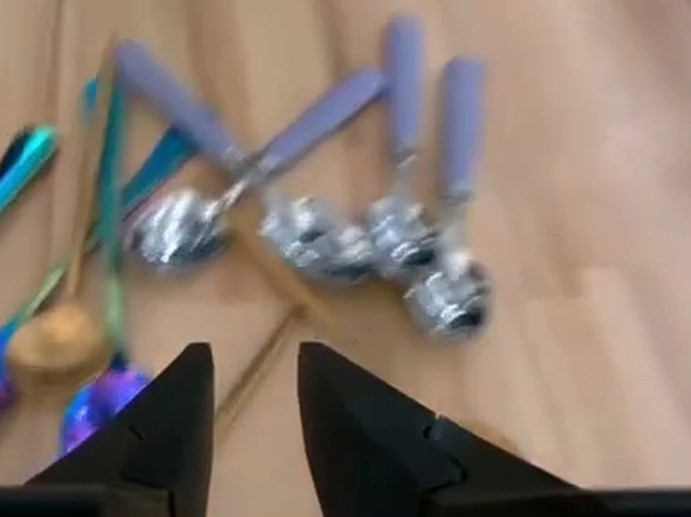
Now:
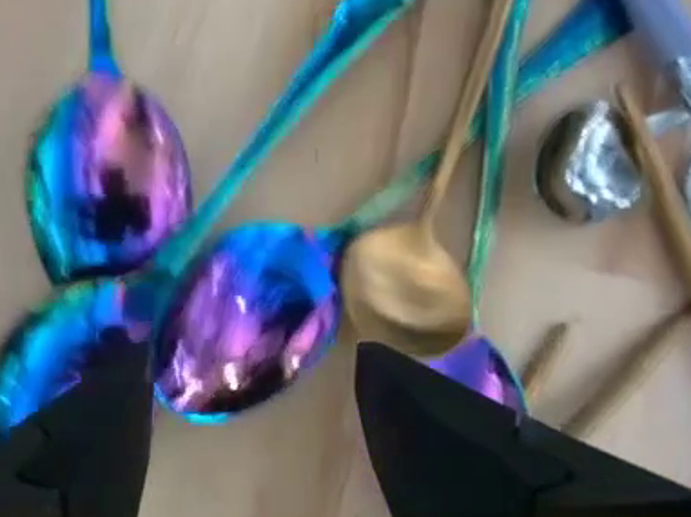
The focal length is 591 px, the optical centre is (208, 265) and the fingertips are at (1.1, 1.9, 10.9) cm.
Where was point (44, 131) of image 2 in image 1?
out of view
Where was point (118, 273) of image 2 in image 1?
out of view
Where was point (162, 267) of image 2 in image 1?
out of view
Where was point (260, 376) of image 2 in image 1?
out of view
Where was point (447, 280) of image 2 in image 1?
[79, 332]
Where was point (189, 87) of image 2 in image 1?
out of view
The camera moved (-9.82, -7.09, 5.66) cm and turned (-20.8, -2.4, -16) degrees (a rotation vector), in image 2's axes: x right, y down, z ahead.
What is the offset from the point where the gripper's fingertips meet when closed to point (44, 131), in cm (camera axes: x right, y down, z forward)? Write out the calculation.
Same point in image 1: out of view, so can't triangulate
Depth: about 14.8 cm
Right of the camera = (x - centre x) * depth / focal length = (44 - 208) * 14.8 / 591 = -4.1 cm
Down from the camera = (y - centre y) * depth / focal length = (131 - 265) * 14.8 / 591 = -3.4 cm
From the fingertips = (right, down, depth) - fingertips = (-4.1, -3.4, 14.8) - (1.1, 1.9, 10.9) = (-5.2, -5.3, 3.9) cm
Would closing now pinch that exact spot? no
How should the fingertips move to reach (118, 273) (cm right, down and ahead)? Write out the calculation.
Same point in image 1: out of view, so can't triangulate
Depth: about 14.9 cm
Right of the camera = (x - centre x) * depth / focal length = (118 - 208) * 14.9 / 591 = -2.3 cm
Down from the camera = (y - centre y) * depth / focal length = (273 - 265) * 14.9 / 591 = 0.2 cm
From the fingertips = (right, down, depth) - fingertips = (-2.3, 0.2, 14.9) - (1.1, 1.9, 10.9) = (-3.4, -1.7, 4.0) cm
Would closing now pinch that exact spot? no
